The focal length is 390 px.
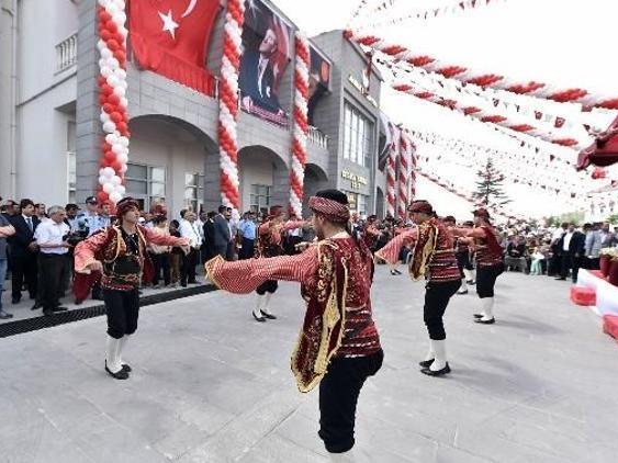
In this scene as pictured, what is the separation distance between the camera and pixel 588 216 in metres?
28.7

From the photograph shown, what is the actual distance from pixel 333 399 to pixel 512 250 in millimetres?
17341

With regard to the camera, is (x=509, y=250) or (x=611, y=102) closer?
(x=611, y=102)

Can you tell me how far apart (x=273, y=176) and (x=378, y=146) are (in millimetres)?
11427

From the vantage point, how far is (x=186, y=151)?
1427 cm

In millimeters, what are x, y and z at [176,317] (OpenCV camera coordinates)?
(-2246, 1450, 6285)

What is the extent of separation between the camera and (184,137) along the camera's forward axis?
550 inches

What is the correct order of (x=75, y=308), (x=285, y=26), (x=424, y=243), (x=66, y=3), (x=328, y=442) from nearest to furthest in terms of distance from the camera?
(x=328, y=442)
(x=424, y=243)
(x=75, y=308)
(x=66, y=3)
(x=285, y=26)

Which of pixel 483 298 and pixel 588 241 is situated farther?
pixel 588 241

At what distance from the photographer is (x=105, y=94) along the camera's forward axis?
854 centimetres

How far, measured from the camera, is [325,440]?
226cm

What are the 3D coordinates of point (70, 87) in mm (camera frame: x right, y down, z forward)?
(-6398, -3878, 9731)

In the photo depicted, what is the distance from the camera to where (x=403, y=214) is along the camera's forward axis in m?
35.0

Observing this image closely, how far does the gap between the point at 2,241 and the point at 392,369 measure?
5897 mm

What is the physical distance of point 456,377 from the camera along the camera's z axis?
177 inches

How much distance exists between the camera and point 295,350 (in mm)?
2328

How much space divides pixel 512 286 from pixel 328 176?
10.4 metres

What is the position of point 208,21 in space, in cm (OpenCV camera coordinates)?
(-323, -668, 1196)

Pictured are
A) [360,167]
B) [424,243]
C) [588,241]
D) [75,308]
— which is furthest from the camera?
[360,167]

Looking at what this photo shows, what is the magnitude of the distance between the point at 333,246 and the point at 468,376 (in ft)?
11.0

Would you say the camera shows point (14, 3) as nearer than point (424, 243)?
No

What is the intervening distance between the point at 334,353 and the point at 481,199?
53.7 m

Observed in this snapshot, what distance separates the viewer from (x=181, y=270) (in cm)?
921
